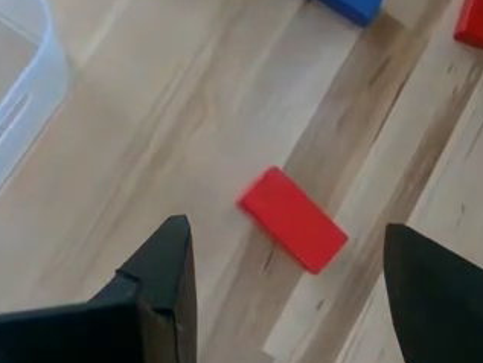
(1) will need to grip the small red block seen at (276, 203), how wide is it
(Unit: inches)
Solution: 1.2
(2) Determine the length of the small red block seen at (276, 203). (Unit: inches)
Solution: 2.4
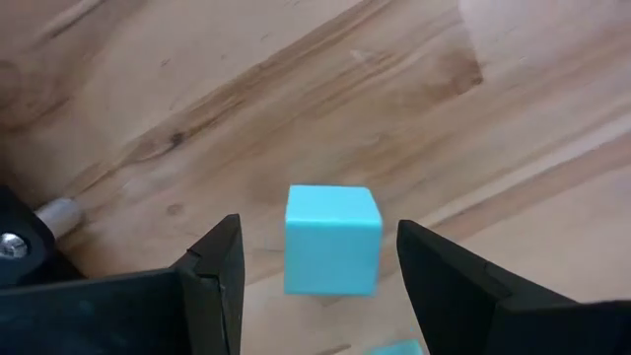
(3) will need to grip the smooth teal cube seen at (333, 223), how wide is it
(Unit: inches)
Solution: 1.1
